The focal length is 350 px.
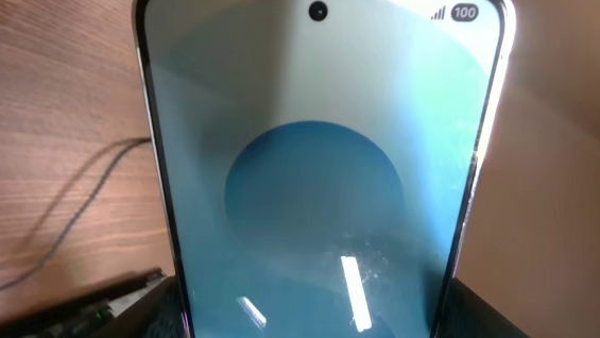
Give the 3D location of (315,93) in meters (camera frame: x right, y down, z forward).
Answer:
(0.003, -0.016, 0.072)

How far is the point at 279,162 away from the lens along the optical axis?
7.9 centimetres

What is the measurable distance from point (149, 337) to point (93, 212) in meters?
0.374

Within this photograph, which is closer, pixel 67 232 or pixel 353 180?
pixel 353 180

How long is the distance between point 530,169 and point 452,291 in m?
0.839

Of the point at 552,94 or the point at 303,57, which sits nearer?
the point at 303,57

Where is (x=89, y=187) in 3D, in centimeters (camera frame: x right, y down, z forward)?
(-21.3, 1.9, 35.6)

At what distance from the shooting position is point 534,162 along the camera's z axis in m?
0.756

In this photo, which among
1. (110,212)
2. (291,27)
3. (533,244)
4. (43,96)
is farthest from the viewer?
(533,244)

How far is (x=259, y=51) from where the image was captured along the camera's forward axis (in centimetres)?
7.0

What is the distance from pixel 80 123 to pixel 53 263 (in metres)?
0.199

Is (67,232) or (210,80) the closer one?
(210,80)

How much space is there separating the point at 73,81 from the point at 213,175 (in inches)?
9.79

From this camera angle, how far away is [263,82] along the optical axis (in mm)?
73

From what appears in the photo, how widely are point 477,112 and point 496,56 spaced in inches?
0.45

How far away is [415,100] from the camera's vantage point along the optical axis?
71mm

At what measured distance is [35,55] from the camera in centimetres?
23.5

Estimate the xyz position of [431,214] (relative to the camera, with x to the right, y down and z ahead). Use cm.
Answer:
(3.1, 1.1, 8.1)

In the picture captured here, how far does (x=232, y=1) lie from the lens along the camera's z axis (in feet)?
0.220

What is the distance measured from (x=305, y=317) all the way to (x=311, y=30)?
74mm

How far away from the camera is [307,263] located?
0.089 metres

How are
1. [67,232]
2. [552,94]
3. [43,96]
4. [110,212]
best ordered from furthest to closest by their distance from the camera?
[552,94], [110,212], [67,232], [43,96]

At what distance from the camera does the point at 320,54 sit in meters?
0.069
